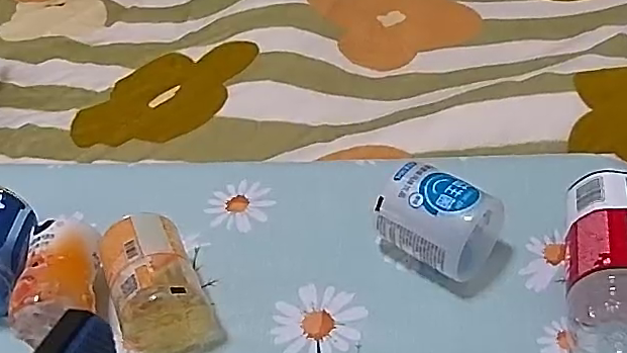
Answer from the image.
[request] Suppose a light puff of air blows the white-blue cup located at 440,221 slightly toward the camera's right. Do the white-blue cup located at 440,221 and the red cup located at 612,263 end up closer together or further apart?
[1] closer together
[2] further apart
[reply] [1]
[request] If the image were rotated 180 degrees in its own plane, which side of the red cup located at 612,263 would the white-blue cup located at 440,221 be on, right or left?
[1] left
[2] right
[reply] [2]
